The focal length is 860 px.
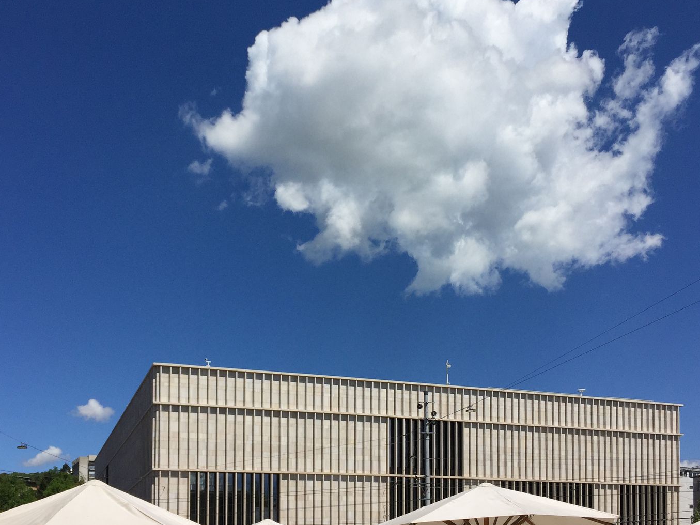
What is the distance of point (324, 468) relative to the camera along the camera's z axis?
46.4 meters

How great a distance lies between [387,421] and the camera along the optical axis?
48.5 metres

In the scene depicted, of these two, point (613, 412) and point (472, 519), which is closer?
point (472, 519)

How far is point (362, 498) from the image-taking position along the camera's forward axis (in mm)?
46916

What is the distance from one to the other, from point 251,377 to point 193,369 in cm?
316

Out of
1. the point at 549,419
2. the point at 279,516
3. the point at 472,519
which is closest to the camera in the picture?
the point at 472,519

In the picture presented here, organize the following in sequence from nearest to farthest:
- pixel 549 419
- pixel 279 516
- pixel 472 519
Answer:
pixel 472 519, pixel 279 516, pixel 549 419

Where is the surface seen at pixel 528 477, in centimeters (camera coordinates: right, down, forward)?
(1060, 1278, 5107)

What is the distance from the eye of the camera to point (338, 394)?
47.8 m

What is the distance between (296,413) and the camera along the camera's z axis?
4650 cm

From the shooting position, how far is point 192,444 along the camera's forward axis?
143 ft

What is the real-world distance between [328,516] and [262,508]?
12.2 ft

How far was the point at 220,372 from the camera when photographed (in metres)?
45.2

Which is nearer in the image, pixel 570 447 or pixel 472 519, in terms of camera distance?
pixel 472 519

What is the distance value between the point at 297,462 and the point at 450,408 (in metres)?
10.0

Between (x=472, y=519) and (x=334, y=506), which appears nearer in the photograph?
(x=472, y=519)

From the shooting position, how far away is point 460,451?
49898 mm

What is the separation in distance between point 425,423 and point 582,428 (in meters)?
21.1

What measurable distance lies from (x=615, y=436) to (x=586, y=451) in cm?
256

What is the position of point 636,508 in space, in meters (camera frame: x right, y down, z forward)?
(17.95, 15.43, 53.84)

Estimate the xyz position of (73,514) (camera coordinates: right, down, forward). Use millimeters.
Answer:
(-2878, 2629, 8849)

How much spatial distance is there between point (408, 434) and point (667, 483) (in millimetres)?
18491

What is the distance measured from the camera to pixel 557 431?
52648mm
